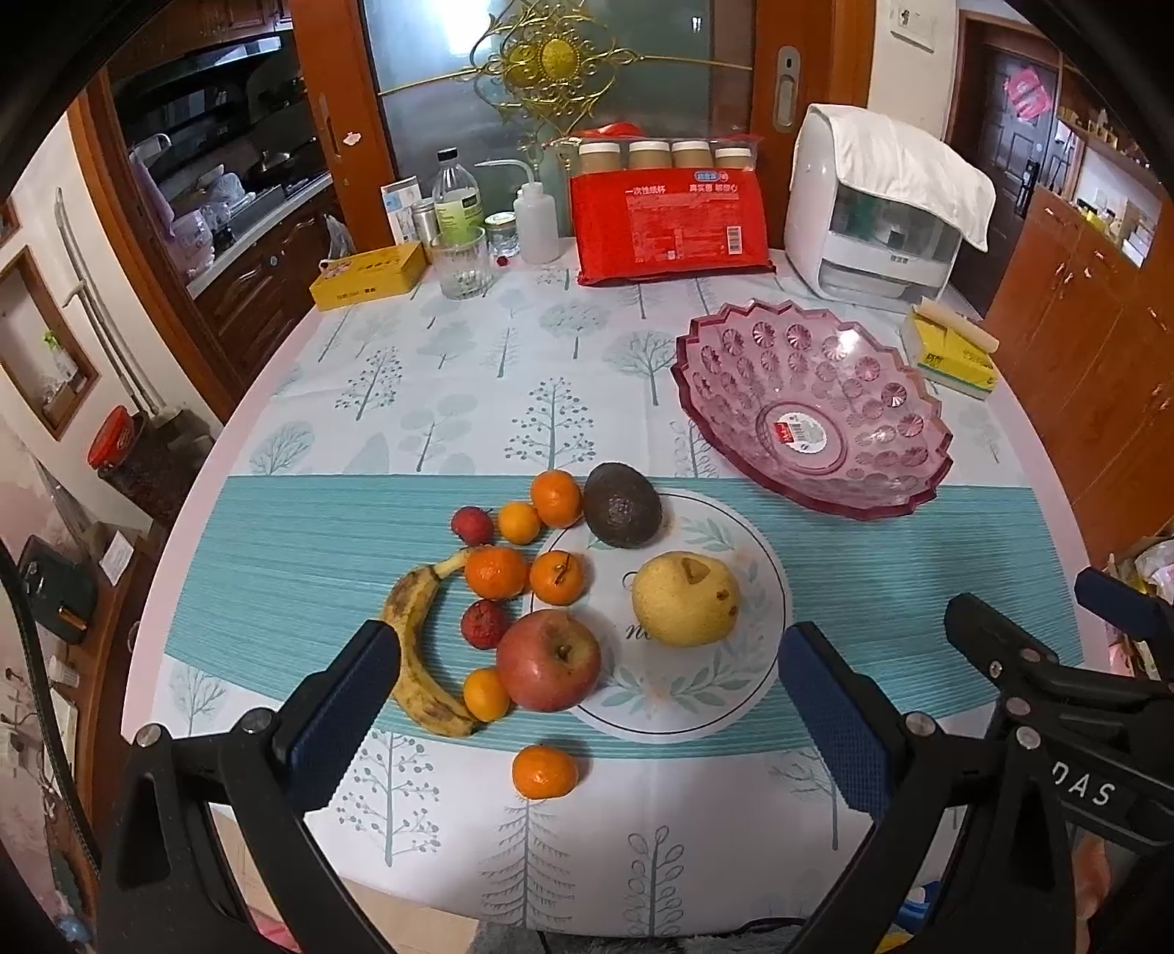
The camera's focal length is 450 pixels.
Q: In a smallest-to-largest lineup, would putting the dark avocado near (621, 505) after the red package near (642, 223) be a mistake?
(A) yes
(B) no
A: A
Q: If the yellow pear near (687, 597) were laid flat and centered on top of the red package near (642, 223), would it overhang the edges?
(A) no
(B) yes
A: A
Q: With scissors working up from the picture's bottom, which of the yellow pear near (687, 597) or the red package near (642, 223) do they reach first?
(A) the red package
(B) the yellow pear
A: B
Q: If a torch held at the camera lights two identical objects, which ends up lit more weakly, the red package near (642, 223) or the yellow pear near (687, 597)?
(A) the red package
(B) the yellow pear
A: A
